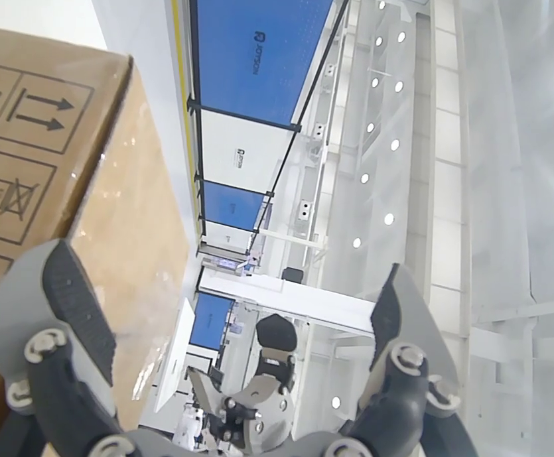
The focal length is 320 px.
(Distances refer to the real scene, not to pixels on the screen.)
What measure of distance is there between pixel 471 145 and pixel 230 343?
5.581m

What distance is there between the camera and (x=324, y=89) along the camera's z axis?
7.089m

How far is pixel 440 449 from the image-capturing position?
7.5 cm

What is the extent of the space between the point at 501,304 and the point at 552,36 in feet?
11.532

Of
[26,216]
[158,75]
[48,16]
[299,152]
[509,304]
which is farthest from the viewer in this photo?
[299,152]

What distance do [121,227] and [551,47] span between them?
19.585 ft

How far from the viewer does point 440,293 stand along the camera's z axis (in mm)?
4814

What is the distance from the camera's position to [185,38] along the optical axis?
2481 mm

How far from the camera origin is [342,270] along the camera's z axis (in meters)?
6.597

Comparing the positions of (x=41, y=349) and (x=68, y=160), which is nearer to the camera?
(x=41, y=349)

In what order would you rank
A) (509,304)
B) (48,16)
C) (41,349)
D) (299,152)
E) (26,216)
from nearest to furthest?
(41,349) < (26,216) < (48,16) < (509,304) < (299,152)

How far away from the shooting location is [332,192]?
6943 millimetres

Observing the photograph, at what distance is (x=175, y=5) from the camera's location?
2140 millimetres

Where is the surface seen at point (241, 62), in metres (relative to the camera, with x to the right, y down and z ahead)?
(-0.285, -1.342, 2.607)

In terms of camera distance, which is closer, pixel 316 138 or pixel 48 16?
pixel 48 16

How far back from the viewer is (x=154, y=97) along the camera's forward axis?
7.368ft

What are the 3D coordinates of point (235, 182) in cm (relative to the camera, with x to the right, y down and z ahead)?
(-52.4, -59.6, 409.8)

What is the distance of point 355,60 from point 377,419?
841.5 cm

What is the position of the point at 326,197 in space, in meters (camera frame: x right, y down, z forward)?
(1.009, -0.626, 6.901)

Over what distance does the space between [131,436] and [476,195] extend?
235.28 inches

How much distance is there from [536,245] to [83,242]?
5267 millimetres

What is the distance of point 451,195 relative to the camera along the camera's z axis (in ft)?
17.138
